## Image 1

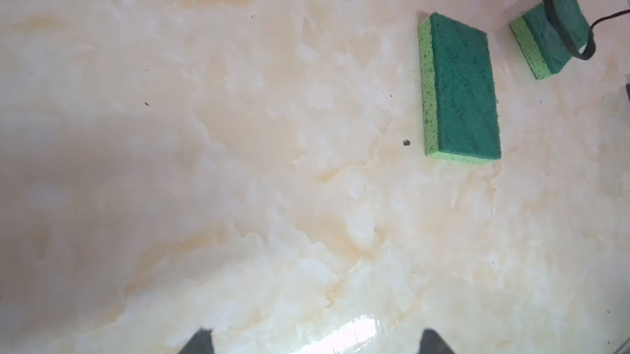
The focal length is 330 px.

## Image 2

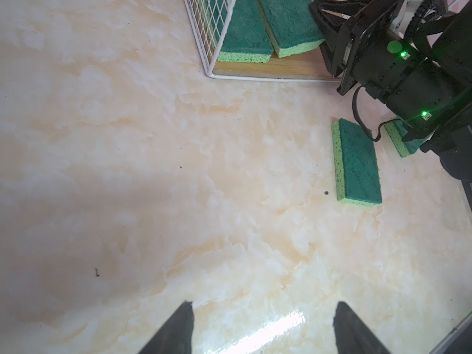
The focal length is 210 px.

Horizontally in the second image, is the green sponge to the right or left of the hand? Right
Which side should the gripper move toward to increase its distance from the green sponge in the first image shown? Left
